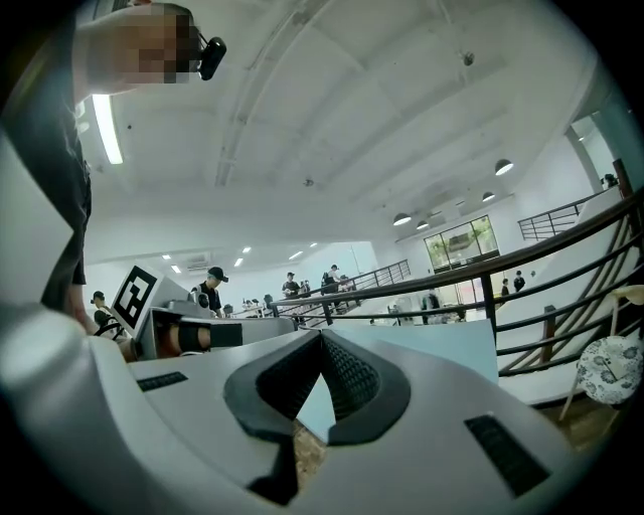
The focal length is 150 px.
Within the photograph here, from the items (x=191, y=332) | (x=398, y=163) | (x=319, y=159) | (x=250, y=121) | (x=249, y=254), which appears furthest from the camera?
(x=249, y=254)

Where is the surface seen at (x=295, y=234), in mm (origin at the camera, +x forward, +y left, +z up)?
(3693, 631, 516)

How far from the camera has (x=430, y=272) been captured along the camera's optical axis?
642.5 cm

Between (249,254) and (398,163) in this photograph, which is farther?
(249,254)

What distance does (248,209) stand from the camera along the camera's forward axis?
3008mm

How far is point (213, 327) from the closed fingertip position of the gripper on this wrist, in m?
0.09

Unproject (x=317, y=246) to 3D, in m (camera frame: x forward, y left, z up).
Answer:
(6.136, 0.139, 0.357)

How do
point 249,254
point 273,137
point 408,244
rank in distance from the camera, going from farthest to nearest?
1. point 408,244
2. point 249,254
3. point 273,137

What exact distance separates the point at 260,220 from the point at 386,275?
5082mm

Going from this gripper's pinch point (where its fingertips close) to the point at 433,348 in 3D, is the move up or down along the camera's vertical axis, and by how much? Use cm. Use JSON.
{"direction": "down", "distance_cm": 38.9}

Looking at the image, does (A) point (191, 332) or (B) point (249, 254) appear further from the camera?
(B) point (249, 254)

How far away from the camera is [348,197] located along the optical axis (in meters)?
5.12

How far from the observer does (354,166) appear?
3609 millimetres

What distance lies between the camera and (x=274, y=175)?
3.25 m

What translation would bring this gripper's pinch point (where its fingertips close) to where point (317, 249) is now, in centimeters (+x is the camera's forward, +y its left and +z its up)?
(615.8, 13.5, 29.2)

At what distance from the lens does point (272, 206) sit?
338.9 cm

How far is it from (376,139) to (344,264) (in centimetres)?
421.9

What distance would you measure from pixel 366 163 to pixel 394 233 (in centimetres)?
437.2

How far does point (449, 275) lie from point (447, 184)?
6.49 meters

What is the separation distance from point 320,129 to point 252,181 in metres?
1.89

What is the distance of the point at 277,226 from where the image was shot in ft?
11.21

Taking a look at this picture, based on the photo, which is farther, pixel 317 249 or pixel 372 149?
pixel 317 249

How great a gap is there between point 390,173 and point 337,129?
2.48 metres

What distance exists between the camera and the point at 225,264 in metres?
5.89

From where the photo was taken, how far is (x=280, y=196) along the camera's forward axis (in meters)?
3.56

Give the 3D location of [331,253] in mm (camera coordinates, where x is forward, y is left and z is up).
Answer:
(6054, -428, 69)

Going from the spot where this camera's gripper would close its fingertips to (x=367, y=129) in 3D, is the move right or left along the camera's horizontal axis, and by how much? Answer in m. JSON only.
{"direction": "right", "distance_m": 0.986}
